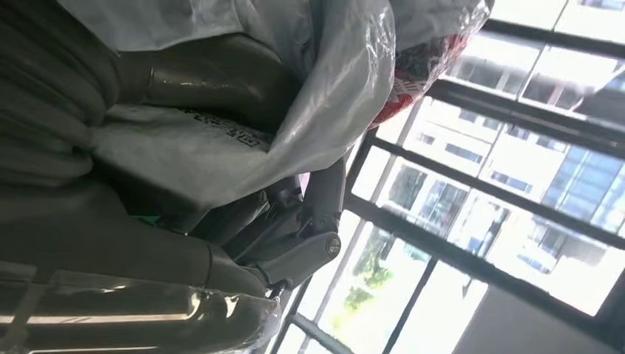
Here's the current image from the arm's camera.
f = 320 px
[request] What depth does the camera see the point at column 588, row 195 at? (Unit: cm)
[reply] 190.6
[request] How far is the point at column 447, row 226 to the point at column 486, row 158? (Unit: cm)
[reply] 54.2
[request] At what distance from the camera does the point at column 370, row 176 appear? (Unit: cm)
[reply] 250.8
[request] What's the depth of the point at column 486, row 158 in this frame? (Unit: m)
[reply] 2.187
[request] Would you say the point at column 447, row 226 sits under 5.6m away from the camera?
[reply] yep
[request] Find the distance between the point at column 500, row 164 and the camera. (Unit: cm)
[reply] 214.8
